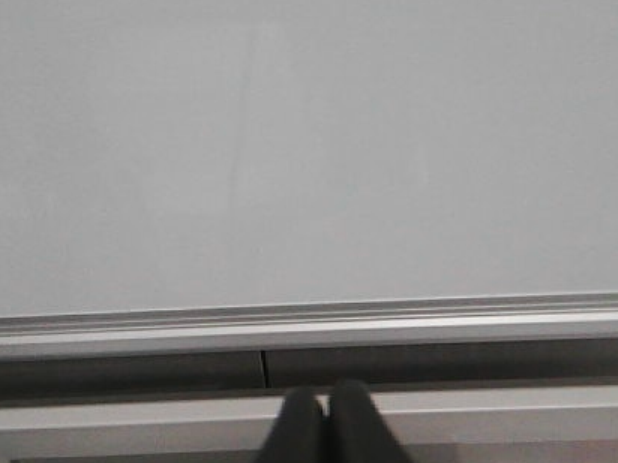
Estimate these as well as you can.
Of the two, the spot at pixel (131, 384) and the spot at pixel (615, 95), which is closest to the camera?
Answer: The spot at pixel (615, 95).
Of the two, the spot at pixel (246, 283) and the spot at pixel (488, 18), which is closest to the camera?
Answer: The spot at pixel (488, 18).
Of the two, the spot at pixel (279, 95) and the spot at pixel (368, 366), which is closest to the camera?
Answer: The spot at pixel (279, 95).
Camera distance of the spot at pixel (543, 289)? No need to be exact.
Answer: 298 mm.
